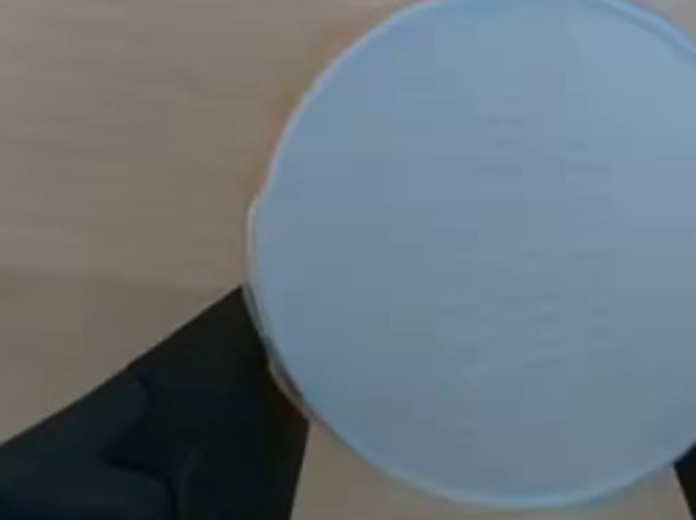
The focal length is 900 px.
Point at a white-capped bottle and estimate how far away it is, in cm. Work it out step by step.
Location: (515, 235)
Edge pixels: (417, 485), (624, 2)
Span in pixels = √((624 − 417)² + (485 − 2)²) = 525 px
Physical span ≈ 4.4 cm
Depth = focal length × physical span ÷ span in pixels = 900 × 4.4 ÷ 525 = 7.5 cm
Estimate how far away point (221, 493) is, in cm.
7.2
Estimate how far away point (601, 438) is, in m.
0.07
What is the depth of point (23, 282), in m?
0.13
